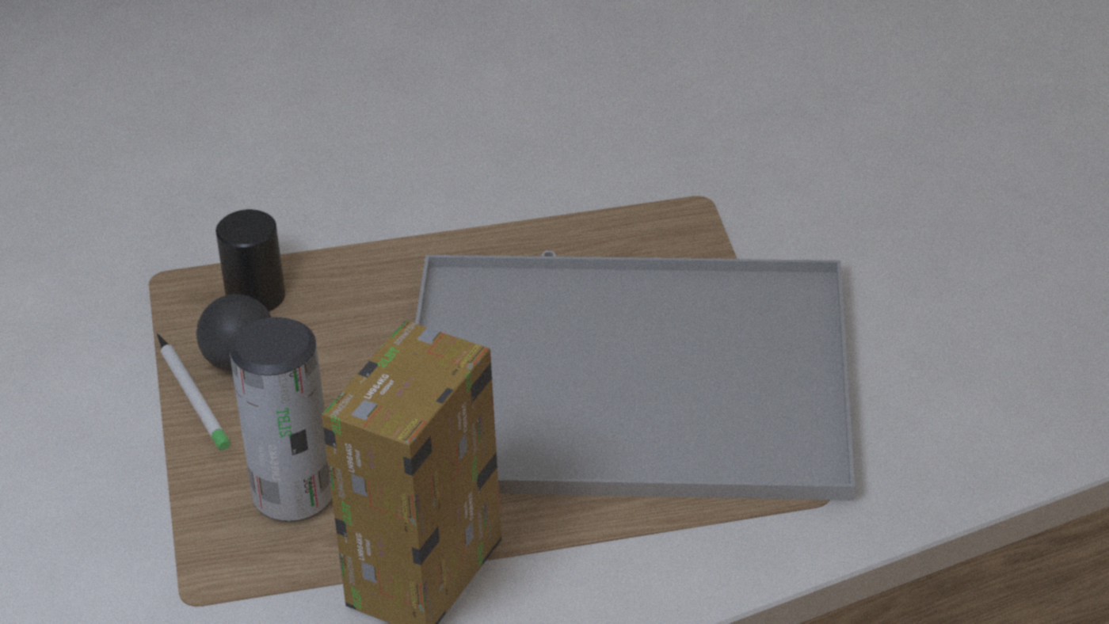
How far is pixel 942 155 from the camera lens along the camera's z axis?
69.85 inches

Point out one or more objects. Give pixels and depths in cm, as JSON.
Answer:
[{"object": "can", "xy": [282, 417], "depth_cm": 142.8}, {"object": "cylinder", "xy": [251, 256], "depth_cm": 161.4}]

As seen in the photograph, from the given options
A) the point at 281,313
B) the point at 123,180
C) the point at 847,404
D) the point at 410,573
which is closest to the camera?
the point at 410,573

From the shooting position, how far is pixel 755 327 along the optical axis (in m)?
1.62

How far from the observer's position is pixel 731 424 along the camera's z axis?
1.54 metres

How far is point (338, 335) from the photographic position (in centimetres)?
163.0

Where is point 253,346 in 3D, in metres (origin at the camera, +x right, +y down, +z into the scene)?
(-0.183, 0.021, 1.418)

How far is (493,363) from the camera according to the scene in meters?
1.60

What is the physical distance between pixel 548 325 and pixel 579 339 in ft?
0.09

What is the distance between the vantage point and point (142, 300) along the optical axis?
5.470 feet

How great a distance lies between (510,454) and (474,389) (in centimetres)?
17.1

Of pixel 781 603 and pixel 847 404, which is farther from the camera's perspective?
pixel 847 404

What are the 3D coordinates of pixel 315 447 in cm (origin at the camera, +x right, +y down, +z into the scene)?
(-15.0, 8.5, 145.7)

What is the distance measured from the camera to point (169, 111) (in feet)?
6.06

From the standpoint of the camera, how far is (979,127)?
1.80 meters

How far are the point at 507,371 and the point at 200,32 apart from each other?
508mm

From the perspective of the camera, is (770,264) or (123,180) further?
(123,180)

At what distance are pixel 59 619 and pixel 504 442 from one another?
30.9 cm
